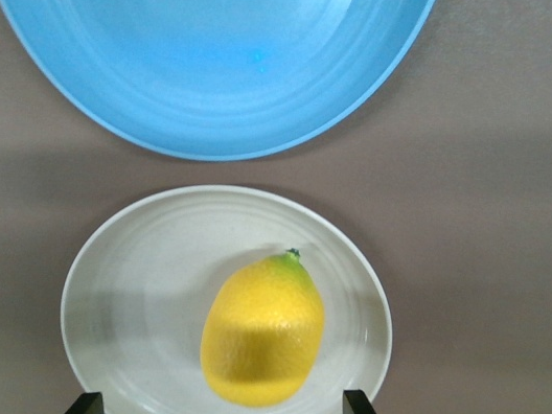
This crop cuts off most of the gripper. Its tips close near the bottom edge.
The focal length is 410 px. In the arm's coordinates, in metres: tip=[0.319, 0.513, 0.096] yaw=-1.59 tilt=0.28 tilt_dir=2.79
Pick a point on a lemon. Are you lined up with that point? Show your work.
Lemon: at (263, 325)
Spot straight below the gripper: (235, 342)
Error right in the image: about 0.014 m
Error up in the image: about 0.008 m
Image right, in the arm's axes = (cos(yaw), sin(yaw)) = (cos(-1.59), sin(-1.59)) = (-0.019, -1.000)
Image up, in the arm's axes = (-sin(yaw), cos(yaw)) = (1.000, -0.019)
Move = error right * image right + error up * image up = 0.014 * (-0.019, -1.000) + 0.008 * (1.000, -0.019) = (0.008, -0.014) m
Target = tip + move = (0.319, 0.513) + (0.008, -0.014) = (0.327, 0.499) m
Distance to move = sqrt(0.008^2 + (-0.014)^2) = 0.016 m
Lined up (within 0.02 m)? 0.016 < 0.02, so yes
